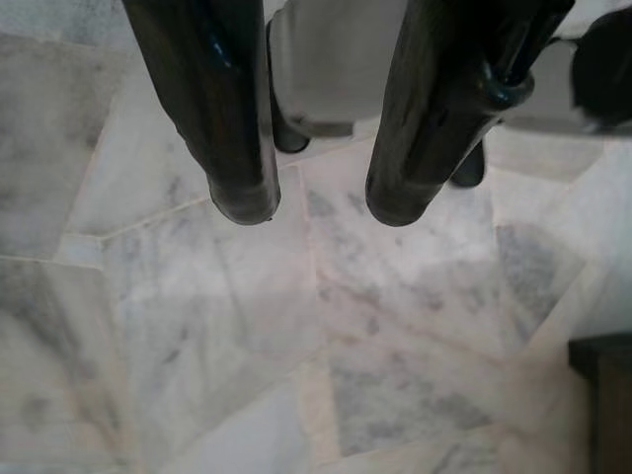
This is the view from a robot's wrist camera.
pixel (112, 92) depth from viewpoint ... 56.3 centimeters
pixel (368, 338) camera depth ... 64.4 centimeters
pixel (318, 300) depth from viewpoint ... 62.8 centimeters
